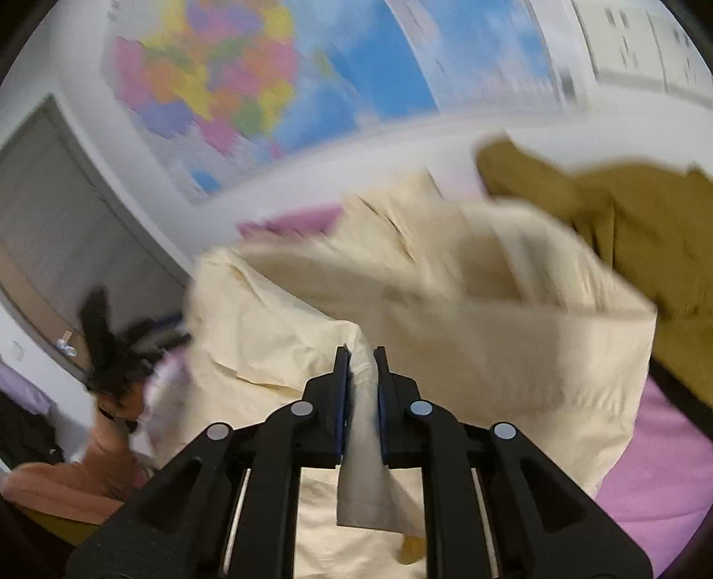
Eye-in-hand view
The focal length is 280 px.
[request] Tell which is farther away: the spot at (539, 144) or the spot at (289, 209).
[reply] spot at (289, 209)
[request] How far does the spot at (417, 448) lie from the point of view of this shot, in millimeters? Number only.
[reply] 62
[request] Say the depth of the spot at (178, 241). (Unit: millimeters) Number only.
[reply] 1004
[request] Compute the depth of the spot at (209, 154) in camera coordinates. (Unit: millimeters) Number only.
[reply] 464
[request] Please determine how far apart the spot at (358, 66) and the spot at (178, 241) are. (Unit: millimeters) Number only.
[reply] 1104
